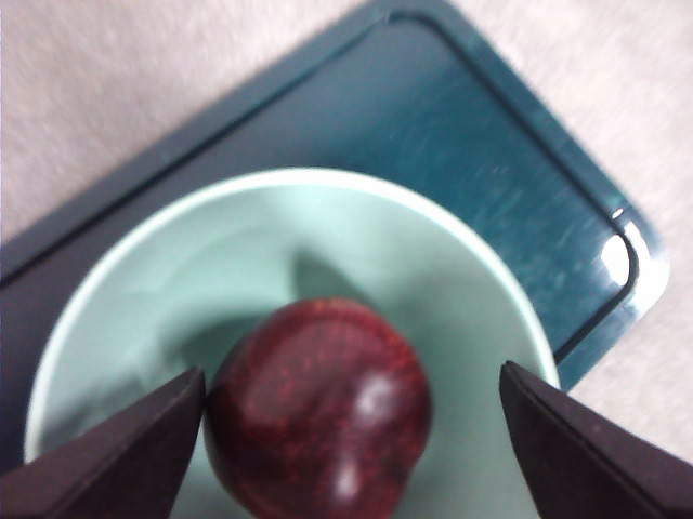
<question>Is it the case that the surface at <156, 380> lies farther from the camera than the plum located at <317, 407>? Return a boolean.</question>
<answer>true</answer>
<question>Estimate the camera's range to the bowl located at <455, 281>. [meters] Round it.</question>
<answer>The bowl located at <455, 281> sits about 0.14 m away.</answer>
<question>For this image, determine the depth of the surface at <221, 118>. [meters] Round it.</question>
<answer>It's roughly 0.18 m from the lens.</answer>
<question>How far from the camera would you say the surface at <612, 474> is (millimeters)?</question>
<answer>It's roughly 77 mm from the lens.</answer>
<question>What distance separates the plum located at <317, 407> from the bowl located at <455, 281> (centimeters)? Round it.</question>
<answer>Best guess: 5 cm.</answer>
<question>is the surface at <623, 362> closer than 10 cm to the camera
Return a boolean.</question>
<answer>false</answer>
